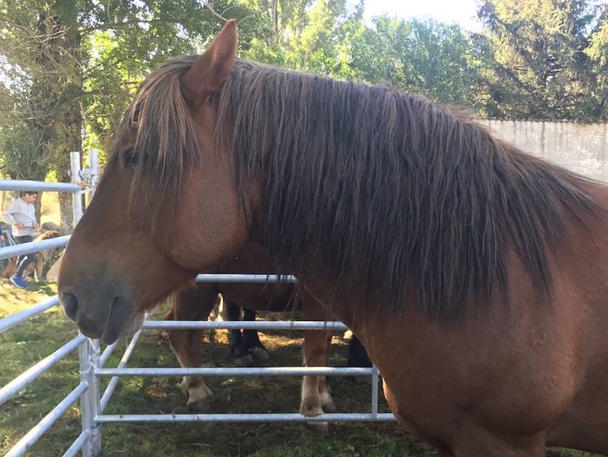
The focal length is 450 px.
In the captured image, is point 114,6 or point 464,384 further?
point 114,6

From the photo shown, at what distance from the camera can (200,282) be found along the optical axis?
12.0 feet

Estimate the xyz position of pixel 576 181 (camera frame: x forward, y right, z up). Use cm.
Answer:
(166, 103, 18)

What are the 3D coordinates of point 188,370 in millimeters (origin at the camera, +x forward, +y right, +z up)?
(2982, -771, -944)

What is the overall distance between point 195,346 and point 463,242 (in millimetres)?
3042

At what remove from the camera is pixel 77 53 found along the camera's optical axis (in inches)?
458

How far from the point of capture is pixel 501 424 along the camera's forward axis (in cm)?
136

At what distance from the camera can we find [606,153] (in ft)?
43.3

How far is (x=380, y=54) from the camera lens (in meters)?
20.4

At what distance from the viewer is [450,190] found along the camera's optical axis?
1.45 meters

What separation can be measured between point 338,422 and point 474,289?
253 cm

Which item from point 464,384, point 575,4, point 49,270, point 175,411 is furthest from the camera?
point 575,4

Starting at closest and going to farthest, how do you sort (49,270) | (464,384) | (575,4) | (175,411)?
(464,384), (175,411), (49,270), (575,4)

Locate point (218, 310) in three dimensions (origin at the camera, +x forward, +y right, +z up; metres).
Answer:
(6.25, -1.19, -1.14)

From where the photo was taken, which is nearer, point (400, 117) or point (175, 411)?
point (400, 117)

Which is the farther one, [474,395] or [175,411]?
[175,411]

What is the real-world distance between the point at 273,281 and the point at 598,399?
1.27 m

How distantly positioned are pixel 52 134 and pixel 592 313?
1320 centimetres

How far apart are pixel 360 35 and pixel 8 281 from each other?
19302 mm

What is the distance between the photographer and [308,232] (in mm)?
1471

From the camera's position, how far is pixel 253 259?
3526 mm

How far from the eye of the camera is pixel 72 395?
8.80 feet

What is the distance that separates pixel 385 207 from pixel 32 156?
13007 millimetres
